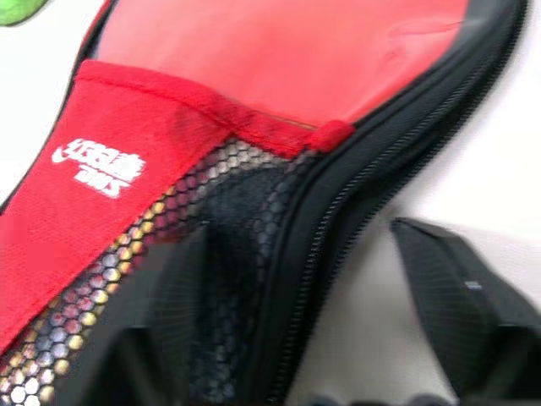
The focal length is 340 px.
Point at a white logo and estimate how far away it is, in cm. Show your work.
Location: (110, 169)
Endpoints: (86, 183), (105, 146)
Size in pixels = sqrt((105 - 86)^2 + (183 - 146)^2) = 42 px
Real size ≈ 1.4 cm
Depth = focal length * real size / size in pixels = 340 * 1.4 / 42 = 11.3 cm
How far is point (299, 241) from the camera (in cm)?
9.0
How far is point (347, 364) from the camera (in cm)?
9.8
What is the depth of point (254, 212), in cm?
9.4
